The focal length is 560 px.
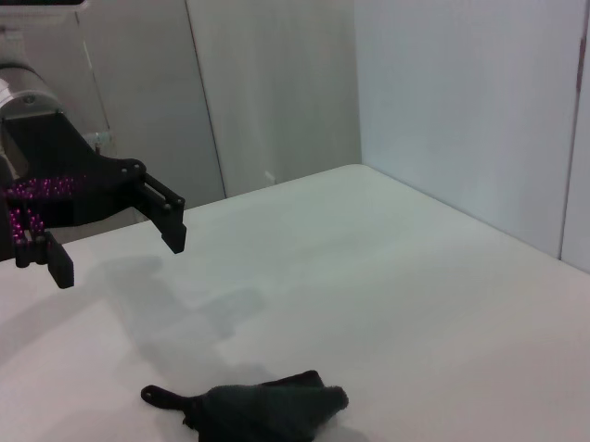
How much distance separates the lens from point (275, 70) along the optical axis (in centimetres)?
140.8

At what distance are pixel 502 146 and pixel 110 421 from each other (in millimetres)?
473

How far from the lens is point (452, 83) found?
65.8 cm

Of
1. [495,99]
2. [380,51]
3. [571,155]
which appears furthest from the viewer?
[380,51]

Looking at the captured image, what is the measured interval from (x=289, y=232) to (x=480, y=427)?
359mm

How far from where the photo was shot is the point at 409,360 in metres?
0.476

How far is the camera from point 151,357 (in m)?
0.518

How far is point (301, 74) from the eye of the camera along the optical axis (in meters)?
1.297

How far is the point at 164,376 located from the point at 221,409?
91 millimetres

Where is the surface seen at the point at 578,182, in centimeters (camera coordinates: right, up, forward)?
(27.1, 3.7, 54.1)

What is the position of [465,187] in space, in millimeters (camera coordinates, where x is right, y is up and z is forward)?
(209, 41, 691)

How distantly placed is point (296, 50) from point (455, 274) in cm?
83.7

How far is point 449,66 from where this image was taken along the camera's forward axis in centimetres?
65.4

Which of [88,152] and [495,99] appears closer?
[88,152]

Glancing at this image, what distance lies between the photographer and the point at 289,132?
1442 mm

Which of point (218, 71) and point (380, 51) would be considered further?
point (218, 71)

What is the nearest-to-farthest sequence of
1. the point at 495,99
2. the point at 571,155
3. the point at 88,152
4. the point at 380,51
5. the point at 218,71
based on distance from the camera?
the point at 88,152 < the point at 571,155 < the point at 495,99 < the point at 380,51 < the point at 218,71

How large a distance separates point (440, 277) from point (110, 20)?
1486 mm

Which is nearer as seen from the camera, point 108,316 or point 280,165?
point 108,316

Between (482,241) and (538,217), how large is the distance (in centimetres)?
6.7

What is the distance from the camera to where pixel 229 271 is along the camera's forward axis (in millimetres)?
637

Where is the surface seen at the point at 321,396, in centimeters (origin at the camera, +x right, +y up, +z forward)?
(1.9, -12.9, 41.4)

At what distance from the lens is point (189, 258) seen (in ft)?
2.202
